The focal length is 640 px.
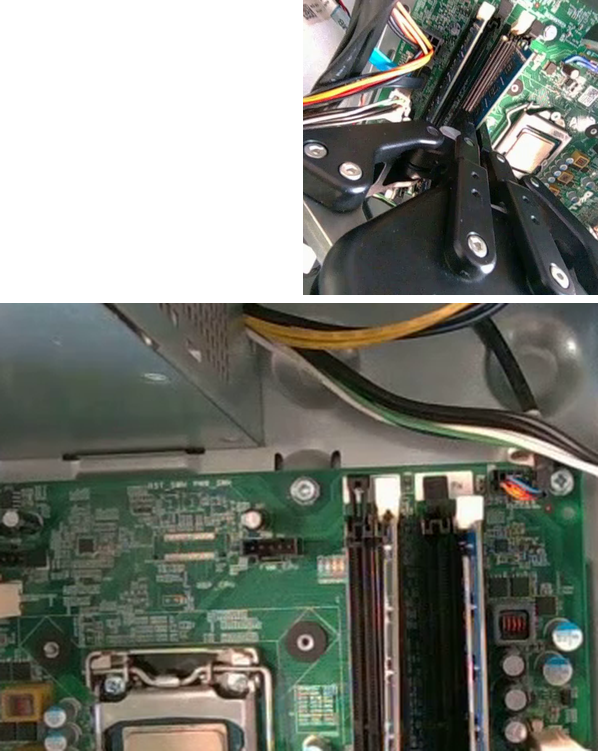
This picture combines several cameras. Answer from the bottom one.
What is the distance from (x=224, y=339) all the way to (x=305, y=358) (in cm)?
2.9

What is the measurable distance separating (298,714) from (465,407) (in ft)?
0.33

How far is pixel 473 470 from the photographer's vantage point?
0.596 feet

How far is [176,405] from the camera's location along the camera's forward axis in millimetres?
144

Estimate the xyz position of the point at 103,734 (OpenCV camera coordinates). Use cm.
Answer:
(-5.6, 5.9, 18.4)

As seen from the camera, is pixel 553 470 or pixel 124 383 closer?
pixel 124 383

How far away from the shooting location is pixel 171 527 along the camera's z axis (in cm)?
19.0

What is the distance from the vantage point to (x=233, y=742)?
0.18 m

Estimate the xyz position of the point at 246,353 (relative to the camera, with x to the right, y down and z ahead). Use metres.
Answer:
(-0.014, -0.047, 0.179)

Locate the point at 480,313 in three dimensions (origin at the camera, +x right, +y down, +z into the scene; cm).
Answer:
(4.1, -4.8, 14.3)

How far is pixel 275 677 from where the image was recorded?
7.21 inches

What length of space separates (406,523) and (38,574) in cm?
10.9

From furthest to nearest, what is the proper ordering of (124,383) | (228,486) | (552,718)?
(228,486), (552,718), (124,383)

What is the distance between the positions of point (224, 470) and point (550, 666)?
0.11m

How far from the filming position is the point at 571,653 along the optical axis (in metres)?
0.17

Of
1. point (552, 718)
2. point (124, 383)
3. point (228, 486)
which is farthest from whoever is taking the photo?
point (228, 486)

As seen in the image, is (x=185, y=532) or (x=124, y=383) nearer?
(x=124, y=383)

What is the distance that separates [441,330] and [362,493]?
48 mm

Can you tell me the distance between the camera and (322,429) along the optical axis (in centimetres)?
19.5

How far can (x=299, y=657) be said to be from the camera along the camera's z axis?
182 millimetres

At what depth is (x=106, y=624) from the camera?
190mm

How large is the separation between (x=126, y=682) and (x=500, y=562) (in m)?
0.11

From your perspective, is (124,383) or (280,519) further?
(280,519)
